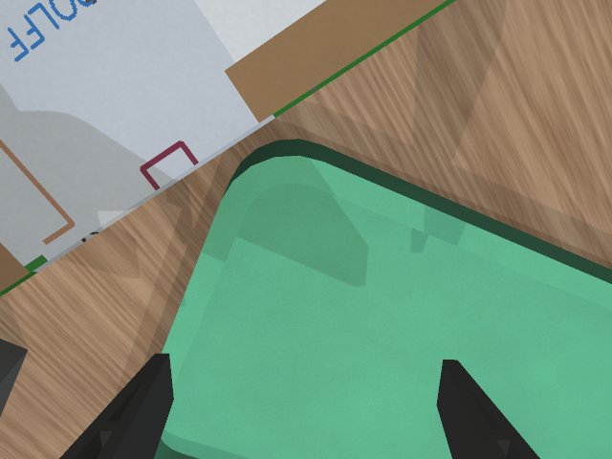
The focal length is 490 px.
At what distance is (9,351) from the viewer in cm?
16.0

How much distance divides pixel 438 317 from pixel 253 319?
0.196 feet

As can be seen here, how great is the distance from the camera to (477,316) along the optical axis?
0.515ft

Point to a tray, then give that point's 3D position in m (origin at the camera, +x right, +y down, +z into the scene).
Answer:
(377, 321), at (0.023, 0.030, 0.158)

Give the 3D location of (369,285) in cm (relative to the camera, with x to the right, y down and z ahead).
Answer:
(2.0, 1.8, 15.2)

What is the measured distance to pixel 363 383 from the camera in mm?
167

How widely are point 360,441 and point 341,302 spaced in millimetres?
60

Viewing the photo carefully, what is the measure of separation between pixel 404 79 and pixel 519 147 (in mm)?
39

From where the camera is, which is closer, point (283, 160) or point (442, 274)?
point (283, 160)

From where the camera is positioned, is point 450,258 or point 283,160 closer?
point 283,160

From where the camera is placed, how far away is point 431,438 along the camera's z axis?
6.99 inches

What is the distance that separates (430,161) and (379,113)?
0.021 metres

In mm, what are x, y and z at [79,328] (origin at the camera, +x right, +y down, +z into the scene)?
(-75, 33, 161)

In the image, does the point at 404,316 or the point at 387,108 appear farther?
the point at 404,316

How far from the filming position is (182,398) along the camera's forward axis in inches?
6.65

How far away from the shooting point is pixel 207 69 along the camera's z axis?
74 mm

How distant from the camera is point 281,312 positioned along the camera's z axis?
6.13 inches

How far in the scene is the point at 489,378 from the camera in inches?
6.58
